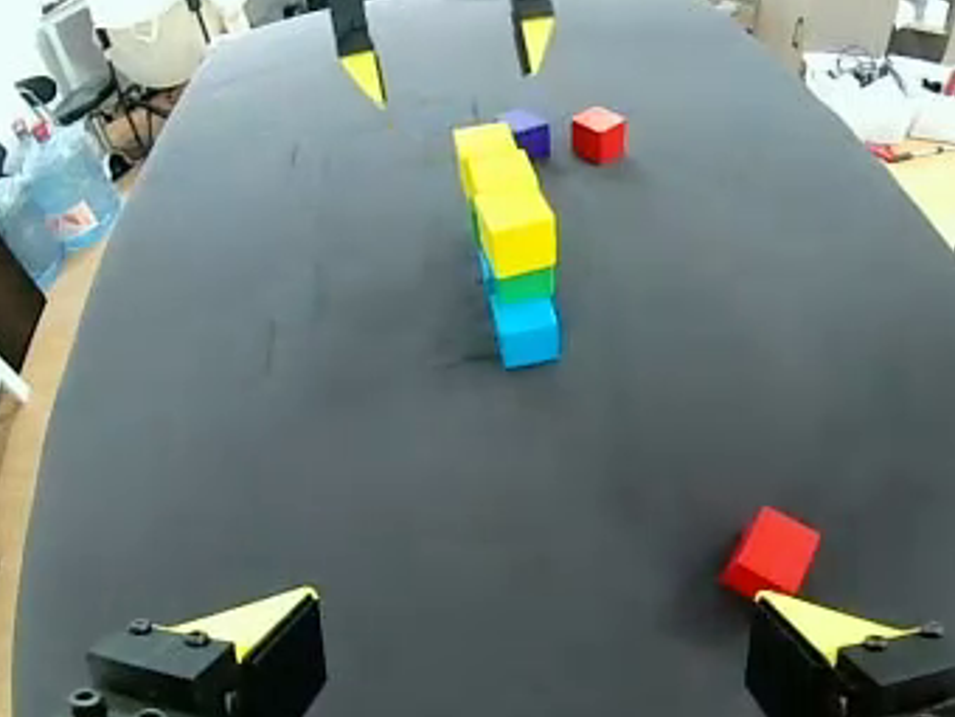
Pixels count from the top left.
Someone named the side of the yellow cube near x=515, y=217 that the red cube near x=771, y=560 is on and got it right. Which side did they name, left or right?
Right
In the image, which direction should the blue cube near x=526, y=327 be nudged to increase its distance from the red cube near x=771, y=560, right or left?
Left
Is the sign of range_to(the red cube near x=771, y=560) minus range_to(the purple cube near x=540, y=125) positive or negative?
Negative
